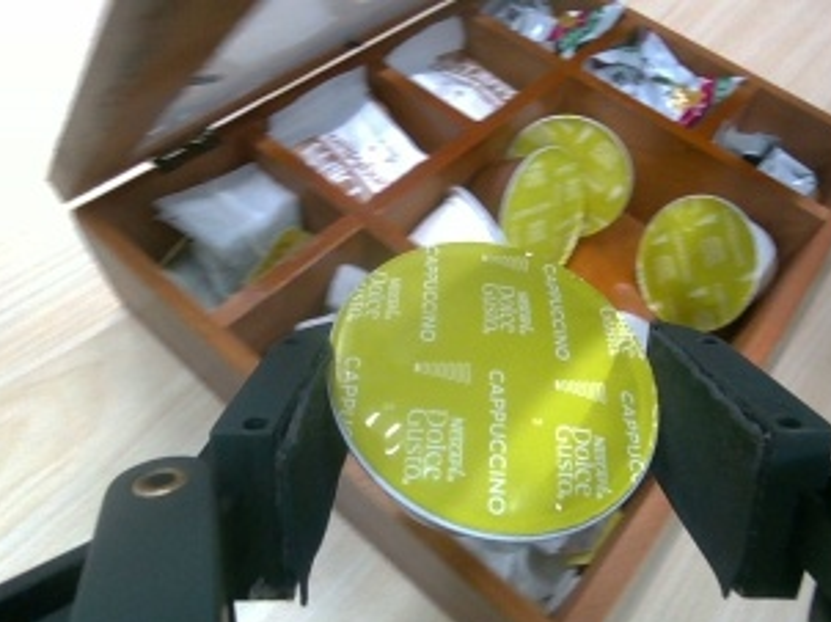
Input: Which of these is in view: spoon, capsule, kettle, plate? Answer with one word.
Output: Capsule
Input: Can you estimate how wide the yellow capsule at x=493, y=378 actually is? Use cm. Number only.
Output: 4.5
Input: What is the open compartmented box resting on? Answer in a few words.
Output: A light wood-grain surface
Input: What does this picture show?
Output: A dark gripper holds a yellow-green cappuccino capsule above an open wooden box with compartments holding more capsules and small packets.
